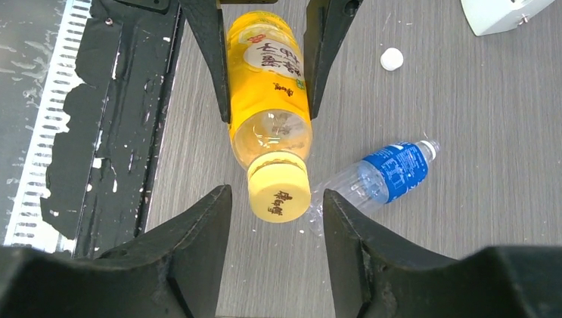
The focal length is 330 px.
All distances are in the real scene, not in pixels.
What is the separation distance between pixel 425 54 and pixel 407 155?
0.668 feet

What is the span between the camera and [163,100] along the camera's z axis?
41.0 centimetres

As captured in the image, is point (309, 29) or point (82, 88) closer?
point (309, 29)

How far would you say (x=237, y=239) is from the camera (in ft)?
1.328

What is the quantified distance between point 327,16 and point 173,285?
0.492 feet

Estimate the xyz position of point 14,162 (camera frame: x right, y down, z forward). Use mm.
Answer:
(-295, 3, 359)

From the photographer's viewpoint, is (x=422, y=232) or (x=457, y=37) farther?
(x=457, y=37)

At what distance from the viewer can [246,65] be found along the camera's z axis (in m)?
0.215

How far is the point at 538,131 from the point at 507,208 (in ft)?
0.502

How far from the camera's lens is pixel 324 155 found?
1.475ft

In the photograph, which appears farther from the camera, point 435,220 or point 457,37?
point 457,37

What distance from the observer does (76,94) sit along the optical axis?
384 mm

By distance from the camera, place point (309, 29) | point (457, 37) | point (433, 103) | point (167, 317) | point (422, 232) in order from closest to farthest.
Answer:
1. point (167, 317)
2. point (309, 29)
3. point (422, 232)
4. point (433, 103)
5. point (457, 37)

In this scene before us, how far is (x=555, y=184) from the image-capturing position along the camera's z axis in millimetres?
537

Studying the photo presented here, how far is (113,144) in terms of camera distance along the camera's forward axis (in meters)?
0.387

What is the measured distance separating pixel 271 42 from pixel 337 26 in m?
0.070

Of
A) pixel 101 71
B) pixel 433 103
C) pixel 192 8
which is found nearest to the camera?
pixel 192 8

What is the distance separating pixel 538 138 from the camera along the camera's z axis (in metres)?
0.545

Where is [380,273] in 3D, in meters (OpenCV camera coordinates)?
(0.018, 0.021, 0.060)

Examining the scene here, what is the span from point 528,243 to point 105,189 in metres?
0.612

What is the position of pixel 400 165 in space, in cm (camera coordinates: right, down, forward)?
(14.9, 0.9, 40.7)

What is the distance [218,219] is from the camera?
0.397 feet

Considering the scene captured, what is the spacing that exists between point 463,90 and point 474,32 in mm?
110
